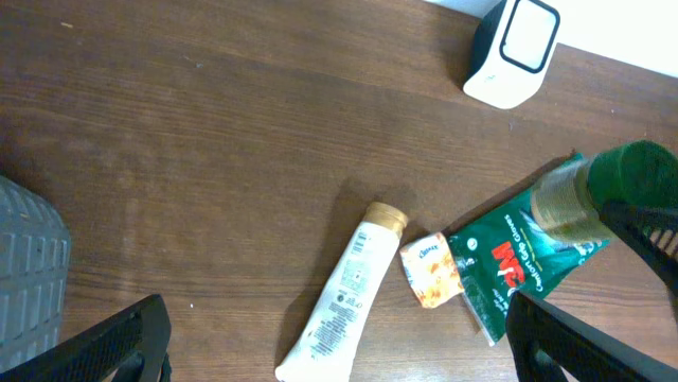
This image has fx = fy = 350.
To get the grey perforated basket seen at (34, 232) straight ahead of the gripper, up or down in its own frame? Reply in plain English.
In the gripper's own frame, the vertical direction toward the grey perforated basket seen at (34, 232) is down.
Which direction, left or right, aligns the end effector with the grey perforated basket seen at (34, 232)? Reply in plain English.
The grey perforated basket seen at (34, 232) is positioned to the gripper's left.
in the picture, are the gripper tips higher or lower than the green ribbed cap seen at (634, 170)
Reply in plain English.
In the picture, the gripper tips appear lower than the green ribbed cap seen at (634, 170).
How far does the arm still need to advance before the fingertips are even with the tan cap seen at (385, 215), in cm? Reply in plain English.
Measured along the approach axis, the fingertips are short of the tan cap seen at (385, 215) by 25.2 centimetres.
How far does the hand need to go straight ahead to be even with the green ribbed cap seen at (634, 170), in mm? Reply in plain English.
Looking down the gripper's axis, the fingertips are behind the green ribbed cap seen at (634, 170) by 145 millimetres.
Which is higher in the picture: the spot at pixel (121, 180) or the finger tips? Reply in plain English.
The spot at pixel (121, 180) is higher in the picture.
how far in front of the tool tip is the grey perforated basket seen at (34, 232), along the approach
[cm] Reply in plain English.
Along where the gripper points, the separation between its tips and the grey perforated basket seen at (34, 232) is 11.7 centimetres.
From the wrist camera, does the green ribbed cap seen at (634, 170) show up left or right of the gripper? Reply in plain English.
To reach the green ribbed cap seen at (634, 170), the hand has to go right.
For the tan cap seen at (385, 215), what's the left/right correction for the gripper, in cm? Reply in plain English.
To line the gripper up with the tan cap seen at (385, 215), it needs to move 4.9 centimetres to the right.
